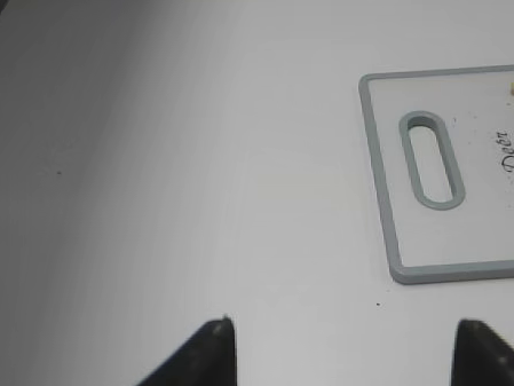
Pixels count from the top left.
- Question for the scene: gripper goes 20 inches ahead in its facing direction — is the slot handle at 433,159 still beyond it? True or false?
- False
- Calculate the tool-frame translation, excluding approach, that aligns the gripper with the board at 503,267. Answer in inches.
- 4.5 inches to the right; 4.0 inches down
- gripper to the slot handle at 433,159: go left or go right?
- Right
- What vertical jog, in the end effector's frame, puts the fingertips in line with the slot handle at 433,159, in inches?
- 1.9 inches down
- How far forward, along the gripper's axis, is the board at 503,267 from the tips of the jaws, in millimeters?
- 254 millimeters
